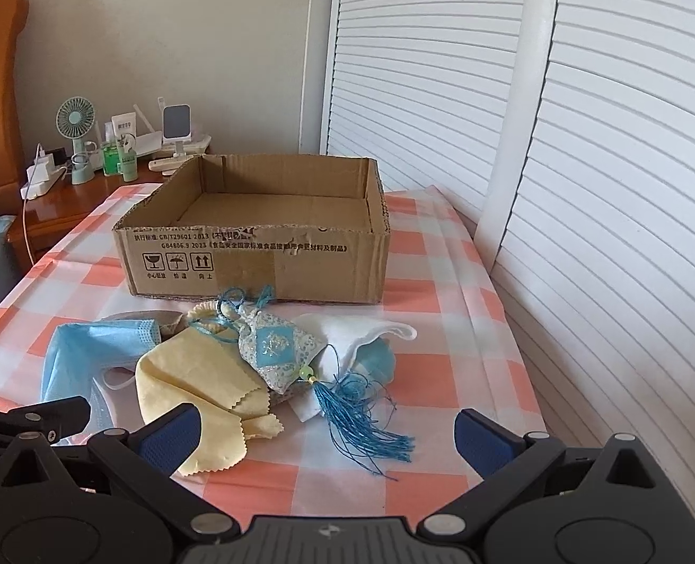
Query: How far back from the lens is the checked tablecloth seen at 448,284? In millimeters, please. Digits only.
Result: 420
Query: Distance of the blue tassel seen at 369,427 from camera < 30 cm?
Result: Yes
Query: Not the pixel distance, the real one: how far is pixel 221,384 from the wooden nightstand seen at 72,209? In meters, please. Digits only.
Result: 0.661
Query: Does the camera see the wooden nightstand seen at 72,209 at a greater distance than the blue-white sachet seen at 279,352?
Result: Yes
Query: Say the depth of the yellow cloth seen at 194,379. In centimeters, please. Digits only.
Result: 24.6
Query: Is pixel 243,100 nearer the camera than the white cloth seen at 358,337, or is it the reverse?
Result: white cloth seen at 358,337
